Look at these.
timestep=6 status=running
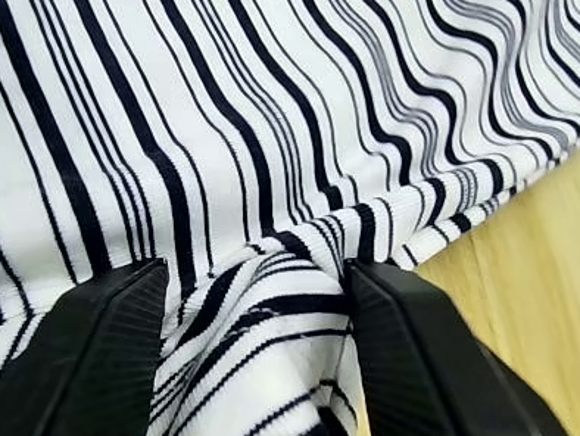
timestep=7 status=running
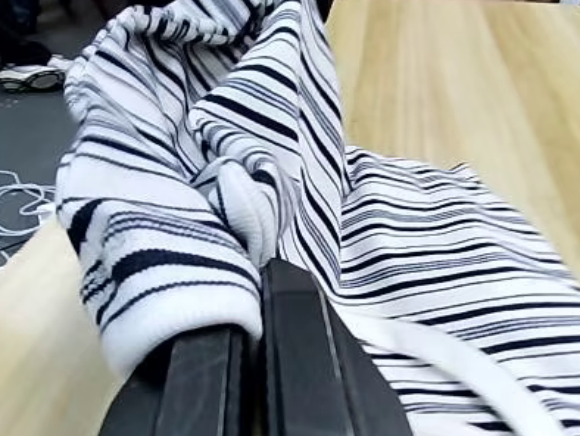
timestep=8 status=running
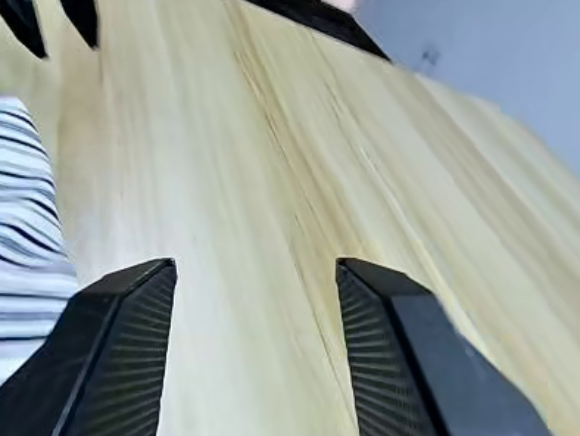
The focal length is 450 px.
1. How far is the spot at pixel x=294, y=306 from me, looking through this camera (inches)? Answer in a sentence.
As far as I can tell, the spot at pixel x=294, y=306 is 10.6 in from the camera.
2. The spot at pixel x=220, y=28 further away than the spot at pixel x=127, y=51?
yes
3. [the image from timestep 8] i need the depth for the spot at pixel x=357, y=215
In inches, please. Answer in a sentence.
The distance from the camera to the spot at pixel x=357, y=215 is 14.8 in.
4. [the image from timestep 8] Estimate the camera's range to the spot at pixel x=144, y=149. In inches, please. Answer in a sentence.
Looking through the camera, the spot at pixel x=144, y=149 is about 12.2 in away.
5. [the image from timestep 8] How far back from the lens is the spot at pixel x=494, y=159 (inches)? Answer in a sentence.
The spot at pixel x=494, y=159 lies at roughly 25.1 in from the camera.
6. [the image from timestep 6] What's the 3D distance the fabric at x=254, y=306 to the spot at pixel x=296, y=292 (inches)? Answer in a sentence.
The distance separating the fabric at x=254, y=306 and the spot at pixel x=296, y=292 is roughly 0.4 in.
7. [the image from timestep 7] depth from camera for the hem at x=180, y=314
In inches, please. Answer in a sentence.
Looking through the camera, the hem at x=180, y=314 is about 2.5 in away.
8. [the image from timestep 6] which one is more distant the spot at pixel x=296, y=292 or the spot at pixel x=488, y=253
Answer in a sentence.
Comparing the spot at pixel x=488, y=253 and the spot at pixel x=296, y=292, the more distant object is the spot at pixel x=488, y=253.
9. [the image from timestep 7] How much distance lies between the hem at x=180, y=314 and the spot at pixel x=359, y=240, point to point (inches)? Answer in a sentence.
The segment joining the hem at x=180, y=314 and the spot at pixel x=359, y=240 has a length of 6.7 in.
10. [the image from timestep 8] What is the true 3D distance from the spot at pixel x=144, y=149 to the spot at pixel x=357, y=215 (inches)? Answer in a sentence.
The 3D distance between the spot at pixel x=144, y=149 and the spot at pixel x=357, y=215 comes to 6.9 in.
